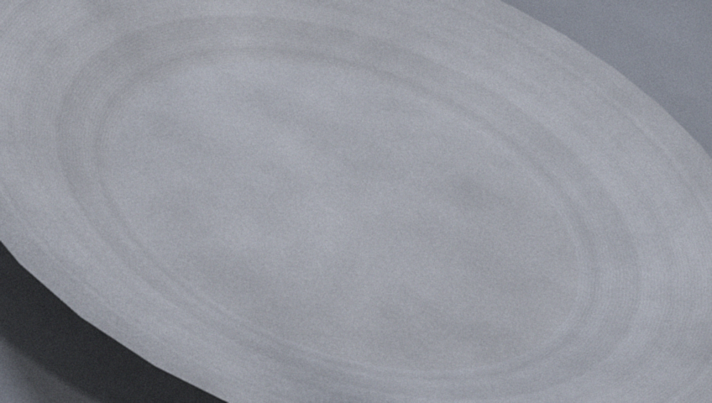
Give me the depth of the plate near [357, 201]. Give it in mm. Tell me briefly. The distance between the lens and the plate near [357, 201] is 436 millimeters.
camera to pixel [549, 98] distance pls
Give it in mm. Tell me briefly. Pixel [549, 98] sits 492 millimeters from the camera.
Check whether pixel [3, 358] lies at a greater depth than pixel [545, 163]. Return a boolean. False
Would pixel [150, 188] be more than 300 millimeters from the camera in this shot? Return a boolean. True
